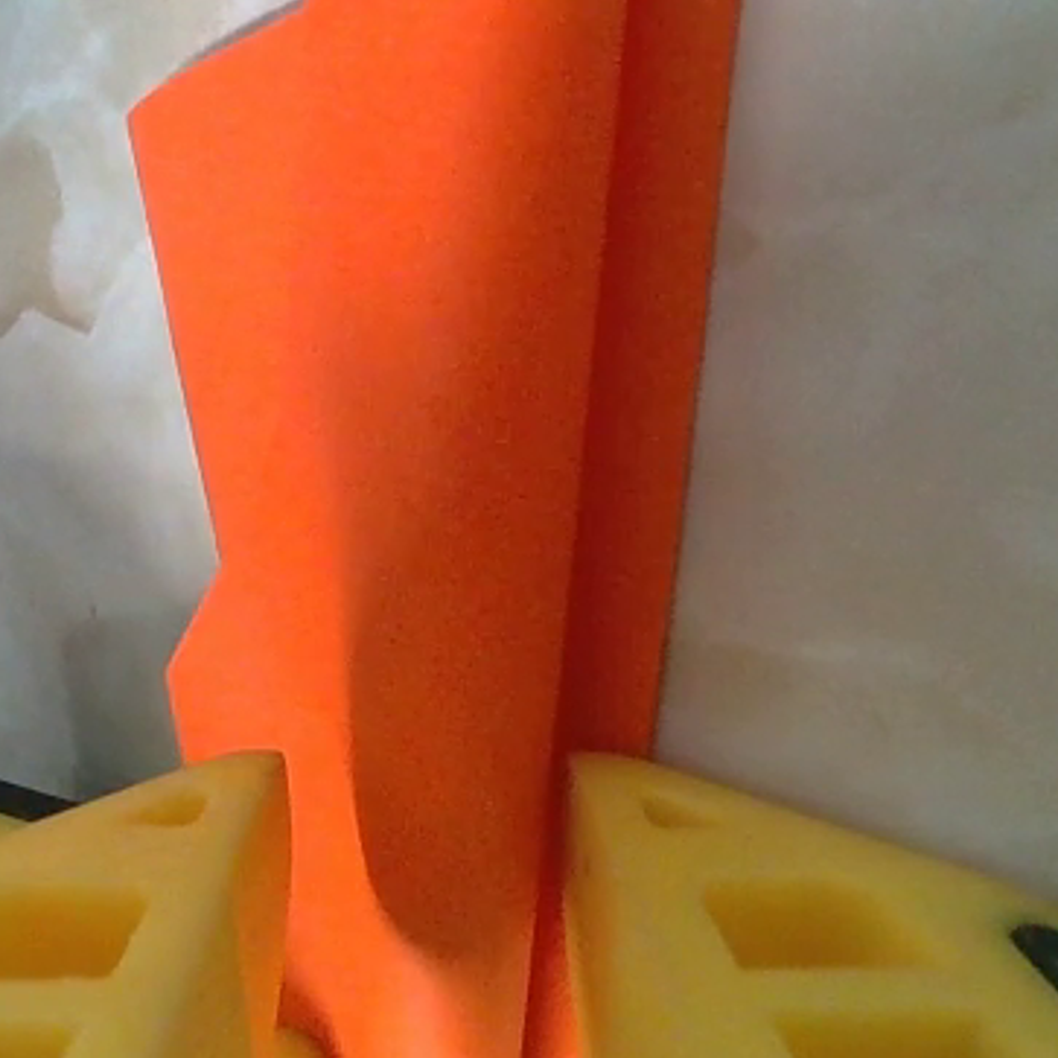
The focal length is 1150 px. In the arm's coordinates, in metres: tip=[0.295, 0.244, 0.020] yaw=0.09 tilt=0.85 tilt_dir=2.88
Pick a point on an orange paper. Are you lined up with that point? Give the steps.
Orange paper: pixel (429, 190)
Spot straight below the gripper: (434, 809)
Offset right in the picture ≈ -0.001 m
Offset up in the picture ≈ 0.049 m
Picture right, in the arm's axes = (cos(yaw), sin(yaw)) = (cos(0.09), sin(0.09)) = (0.996, 0.090)
Picture up, in the arm's axes = (-sin(yaw), cos(yaw)) = (-0.090, 0.996)
Move = offset right × picture right + offset up × picture up = -0.001 × (0.996, 0.090) + 0.049 × (-0.090, 0.996) = (-0.005, 0.049) m
Goal = tip + move = (0.295, 0.244) + (-0.005, 0.049) = (0.290, 0.293) m
Distance to move = √((-0.005)² + 0.049²) = 0.049 m
Lined up (within 0.02 m)? 0.049 ≥ 0.02, so no
